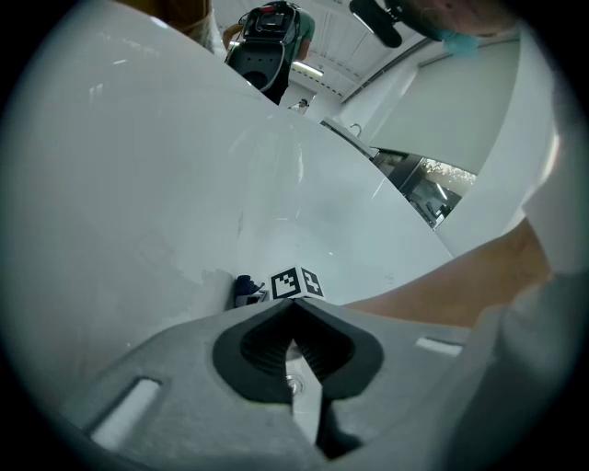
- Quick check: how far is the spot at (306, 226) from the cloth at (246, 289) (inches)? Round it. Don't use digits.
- nineteen inches
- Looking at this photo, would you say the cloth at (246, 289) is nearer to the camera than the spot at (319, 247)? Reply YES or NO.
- YES
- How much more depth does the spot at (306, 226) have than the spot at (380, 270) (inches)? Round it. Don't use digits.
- eleven inches
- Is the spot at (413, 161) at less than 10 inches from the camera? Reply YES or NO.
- NO
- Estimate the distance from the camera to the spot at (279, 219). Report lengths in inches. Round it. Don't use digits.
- twenty-eight inches
